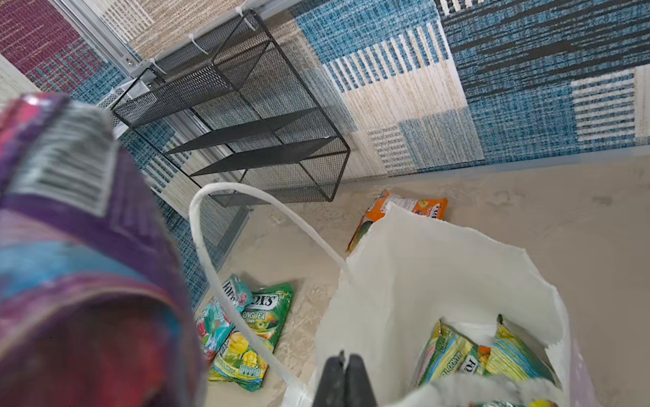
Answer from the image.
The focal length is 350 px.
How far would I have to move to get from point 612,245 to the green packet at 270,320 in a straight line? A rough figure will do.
Close to 51 centimetres.
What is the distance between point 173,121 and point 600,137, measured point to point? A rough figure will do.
Straight line: 85 centimetres.
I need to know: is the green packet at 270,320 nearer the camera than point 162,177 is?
yep
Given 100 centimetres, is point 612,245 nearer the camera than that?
yep
